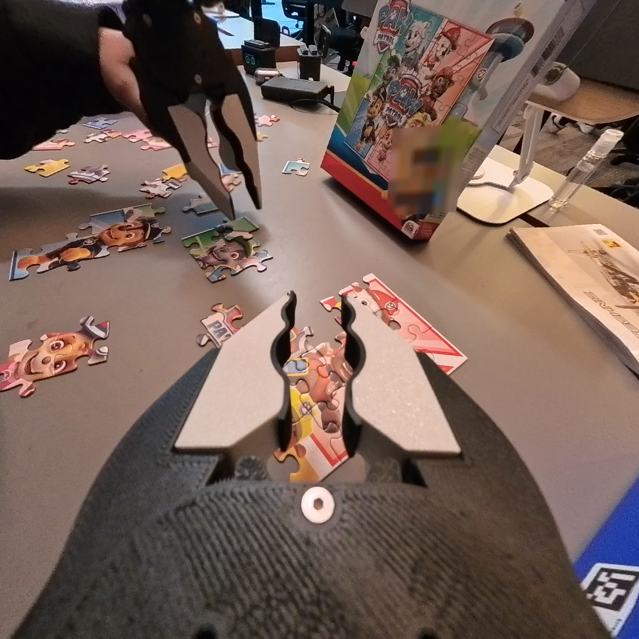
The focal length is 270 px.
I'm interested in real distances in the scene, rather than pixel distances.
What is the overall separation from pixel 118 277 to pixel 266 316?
0.733ft

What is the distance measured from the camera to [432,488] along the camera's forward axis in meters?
0.056

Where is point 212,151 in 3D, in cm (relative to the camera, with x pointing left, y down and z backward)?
(16.6, -26.0, -41.5)

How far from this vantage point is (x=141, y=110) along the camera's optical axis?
244 mm

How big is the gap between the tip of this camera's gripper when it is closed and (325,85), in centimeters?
59.8

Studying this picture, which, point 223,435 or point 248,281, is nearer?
point 223,435

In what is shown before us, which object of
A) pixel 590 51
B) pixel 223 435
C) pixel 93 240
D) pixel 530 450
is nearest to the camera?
pixel 223 435

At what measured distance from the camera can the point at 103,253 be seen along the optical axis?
0.885 ft

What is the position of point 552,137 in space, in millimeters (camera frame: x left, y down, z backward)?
(-2115, -1650, -2432)

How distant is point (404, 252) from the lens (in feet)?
0.978

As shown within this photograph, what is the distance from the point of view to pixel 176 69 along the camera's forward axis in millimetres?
219

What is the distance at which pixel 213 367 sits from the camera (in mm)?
86

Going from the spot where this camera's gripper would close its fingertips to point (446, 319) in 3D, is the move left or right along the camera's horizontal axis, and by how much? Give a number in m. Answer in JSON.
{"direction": "right", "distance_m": 0.116}

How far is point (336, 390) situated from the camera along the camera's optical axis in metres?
0.199

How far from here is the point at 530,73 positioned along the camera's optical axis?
207 mm

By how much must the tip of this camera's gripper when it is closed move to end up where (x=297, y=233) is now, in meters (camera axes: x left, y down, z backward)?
(0.025, -0.084, -0.154)

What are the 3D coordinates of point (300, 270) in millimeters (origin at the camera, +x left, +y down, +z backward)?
(19, -50, -273)

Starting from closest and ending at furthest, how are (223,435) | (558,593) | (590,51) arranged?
(558,593), (223,435), (590,51)

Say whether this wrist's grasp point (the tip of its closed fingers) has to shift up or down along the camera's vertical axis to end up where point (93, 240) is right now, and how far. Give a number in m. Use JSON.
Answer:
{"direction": "up", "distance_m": 0.068}

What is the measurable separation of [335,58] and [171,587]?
3.906m

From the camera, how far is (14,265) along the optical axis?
254 millimetres

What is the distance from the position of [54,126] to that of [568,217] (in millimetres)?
613

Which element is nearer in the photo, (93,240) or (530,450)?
(530,450)

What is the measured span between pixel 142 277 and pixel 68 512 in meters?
0.184

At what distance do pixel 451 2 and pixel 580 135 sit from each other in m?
3.574

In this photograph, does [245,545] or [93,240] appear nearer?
[245,545]

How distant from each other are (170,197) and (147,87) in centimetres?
13.3
